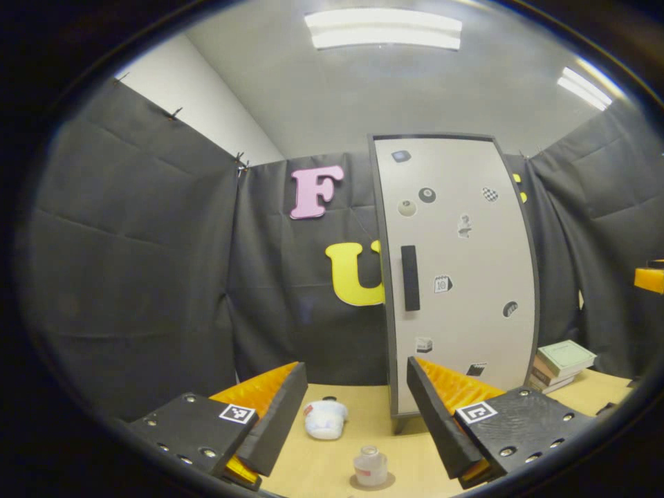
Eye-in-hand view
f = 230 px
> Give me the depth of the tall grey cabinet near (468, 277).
It's 44.1 cm away.
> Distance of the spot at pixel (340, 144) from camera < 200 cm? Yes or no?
no
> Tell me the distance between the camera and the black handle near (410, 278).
Around 45.4 cm.
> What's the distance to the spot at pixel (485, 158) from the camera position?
Roughly 49.4 cm from the viewpoint.
